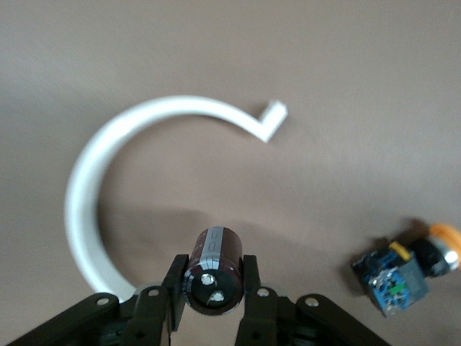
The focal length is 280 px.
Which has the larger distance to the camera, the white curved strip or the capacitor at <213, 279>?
The white curved strip
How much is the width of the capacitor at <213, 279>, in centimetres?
2.6 cm
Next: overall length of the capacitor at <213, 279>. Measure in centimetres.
4.7 cm
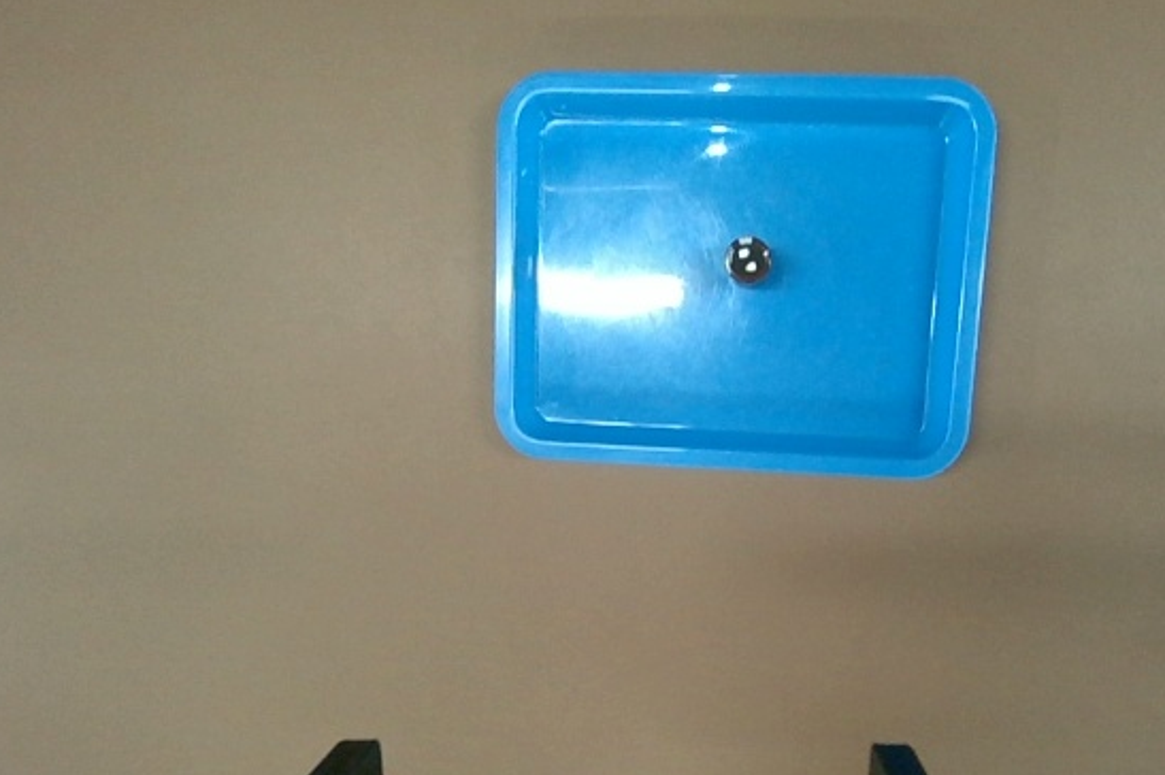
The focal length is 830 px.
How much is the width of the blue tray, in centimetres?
33.3 cm
